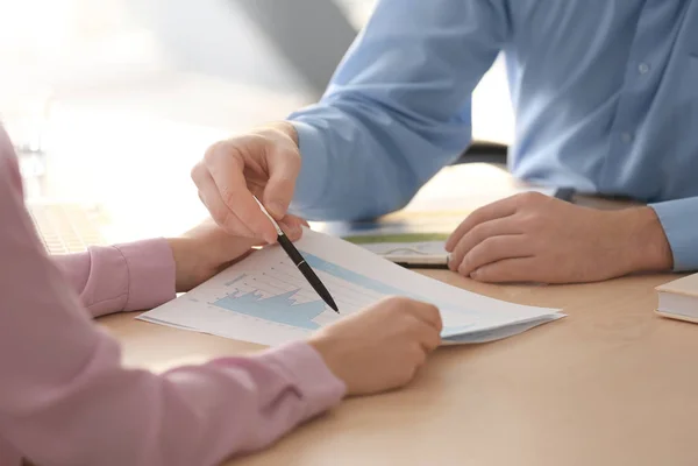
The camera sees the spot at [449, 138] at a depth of 1.6 m.
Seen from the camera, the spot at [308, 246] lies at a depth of 1.2 m.
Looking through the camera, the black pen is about 1.2 m away.
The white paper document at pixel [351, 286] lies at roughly 1.2 m from the camera.
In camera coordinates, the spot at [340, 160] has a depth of 1.5 m.
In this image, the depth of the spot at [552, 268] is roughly 1.2 m.
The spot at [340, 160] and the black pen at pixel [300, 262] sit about 0.3 m from each other.
